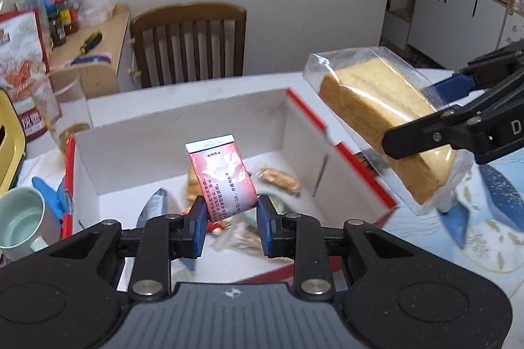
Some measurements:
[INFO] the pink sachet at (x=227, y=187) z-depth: 0.15 m
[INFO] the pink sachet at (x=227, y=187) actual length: 0.04 m
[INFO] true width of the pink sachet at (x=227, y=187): 0.03 m
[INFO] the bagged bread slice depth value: 0.16 m
